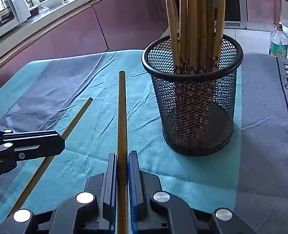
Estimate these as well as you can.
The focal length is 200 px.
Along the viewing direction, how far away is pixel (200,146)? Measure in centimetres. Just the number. 19.0
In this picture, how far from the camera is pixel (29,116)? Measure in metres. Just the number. 0.311
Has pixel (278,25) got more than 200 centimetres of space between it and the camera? No.
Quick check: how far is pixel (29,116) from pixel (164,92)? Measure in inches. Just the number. 10.3
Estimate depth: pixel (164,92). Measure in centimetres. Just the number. 16.2
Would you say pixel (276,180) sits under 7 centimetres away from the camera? No.
